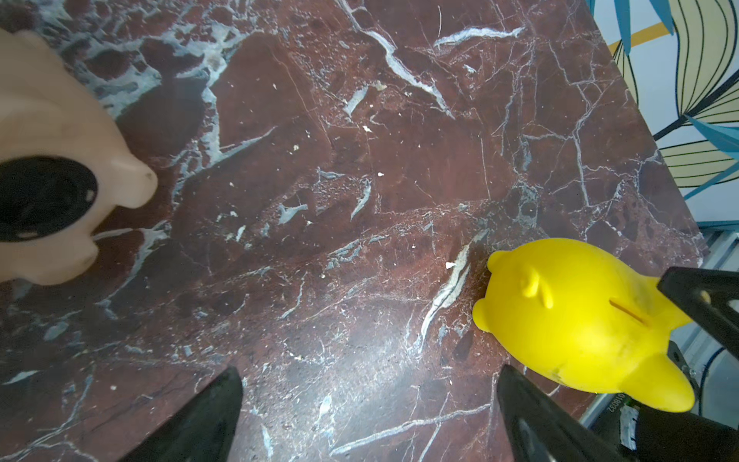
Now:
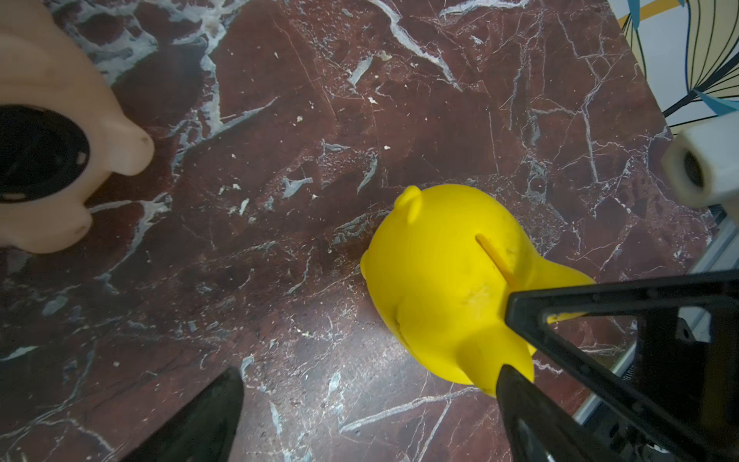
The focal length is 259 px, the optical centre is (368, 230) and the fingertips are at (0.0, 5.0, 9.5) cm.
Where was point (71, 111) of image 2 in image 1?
[82, 156]
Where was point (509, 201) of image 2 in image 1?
[500, 225]
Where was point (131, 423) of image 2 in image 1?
[126, 446]
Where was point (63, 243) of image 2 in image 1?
[71, 275]
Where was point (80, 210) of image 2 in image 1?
[87, 242]
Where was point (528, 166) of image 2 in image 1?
[519, 191]
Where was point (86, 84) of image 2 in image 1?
[96, 130]
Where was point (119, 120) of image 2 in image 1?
[126, 160]
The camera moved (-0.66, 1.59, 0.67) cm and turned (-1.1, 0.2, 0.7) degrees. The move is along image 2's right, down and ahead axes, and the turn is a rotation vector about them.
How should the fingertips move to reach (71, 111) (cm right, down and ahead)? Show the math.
Same point in image 1: (82, 156)
Lens distortion: small
Without the rotation = (82, 156) rotated by (1.1, -0.2, -0.7) degrees = (77, 154)
Disparity in y = 154 - 111 = 43 px
Pixels from centre = 154 - 230 = -76 px
Depth = (focal length * move down - pixels from centre * move ahead) / disparity = (259 * 1.59 - (-76) * 0.67) / 43 = (411.81 - (-50.92)) / 43 = 462.73 / 43 = 10.8 cm
Right of the camera ≈ -12.4 cm
Down from the camera ≈ -4.7 cm
Offset = (right, down, depth) - fingertips = (-12.4, -4.7, 10.8) - (0.0, 5.0, 9.5) = (-12.4, -9.7, 1.3) cm
If I closed now, would that point be between the fingertips? no
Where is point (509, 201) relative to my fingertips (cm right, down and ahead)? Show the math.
Same point in image 1: (500, 225)
Lens distortion: small
Without the rotation = (500, 225) rotated by (1.1, -0.2, -0.7) degrees = (499, 218)
Disparity in y = 218 - 201 = 17 px
Pixels from centre = 218 - 230 = -12 px
Depth = (focal length * move down - pixels from centre * move ahead) / disparity = (259 * 1.59 - (-12) * 0.67) / 17 = (411.81 - (-8.04)) / 17 = 419.85 / 17 = 24.7 cm
Right of the camera ≈ 13.4 cm
Down from the camera ≈ -2.6 cm
Offset = (right, down, depth) - fingertips = (13.4, -2.6, 24.7) - (0.0, 5.0, 9.5) = (13.4, -7.6, 15.2) cm
If I closed now, would that point be between the fingertips? no
